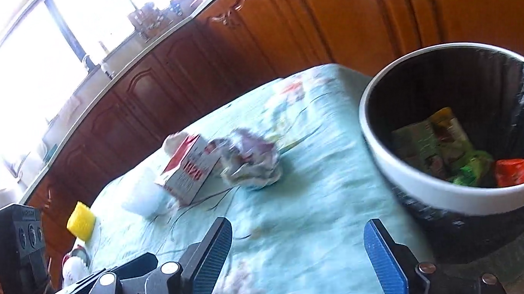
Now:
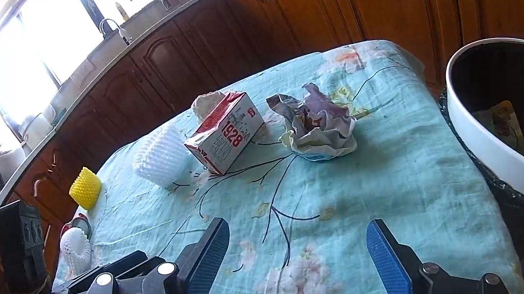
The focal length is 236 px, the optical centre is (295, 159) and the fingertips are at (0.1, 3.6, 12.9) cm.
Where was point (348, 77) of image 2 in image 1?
[288, 109]
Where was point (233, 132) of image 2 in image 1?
[193, 168]
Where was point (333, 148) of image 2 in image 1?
[261, 179]
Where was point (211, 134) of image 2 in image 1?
[174, 172]
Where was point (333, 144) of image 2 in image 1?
[262, 176]
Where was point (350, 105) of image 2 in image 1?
[284, 137]
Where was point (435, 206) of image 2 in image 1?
[338, 225]
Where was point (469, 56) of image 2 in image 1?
[396, 73]
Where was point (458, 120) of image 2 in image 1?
[368, 143]
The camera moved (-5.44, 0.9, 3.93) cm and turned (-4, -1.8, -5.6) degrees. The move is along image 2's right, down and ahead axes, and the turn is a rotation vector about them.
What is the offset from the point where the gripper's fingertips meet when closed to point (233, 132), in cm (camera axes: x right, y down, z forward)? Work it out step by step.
In image 1: (193, 168)
Lens distortion: too large to triangulate
Depth: about 24.2 cm
Right of the camera: about -6.6 cm
Down from the camera: about -2.9 cm
Offset = (right, down, depth) - fingertips = (-6.6, -2.9, 24.2) - (0.1, 3.6, 12.9) = (-6.7, -6.5, 11.3) cm
Between the fingers? no
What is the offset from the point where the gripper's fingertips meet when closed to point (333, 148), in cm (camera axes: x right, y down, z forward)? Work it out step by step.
In image 1: (261, 179)
Lens distortion: small
Corrected for the turn = (261, 179) rotated by (4, 1.8, 5.6) degrees = (268, 159)
Parallax in x = 268 - 333 = -65 px
Pixels from centre = 268 - 295 = -27 px
Depth = (focal length * move right - pixels from centre * move ahead) / parallax = (236 * (-5.44) - (-27) * 3.93) / (-65) = (-1283.84 - (-106.11)) / (-65) = -1177.73 / (-65) = 18.1 cm
Right of the camera = (x - centre x) * depth / focal length = (333 - 295) * 18.1 / 236 = 2.9 cm
Down from the camera = (y - centre y) * depth / focal length = (148 - 159) * 18.1 / 236 = -0.8 cm
Offset = (right, down, depth) - fingertips = (2.9, -0.8, 18.1) - (0.1, 3.6, 12.9) = (2.8, -4.4, 5.2) cm
Between the fingers? no
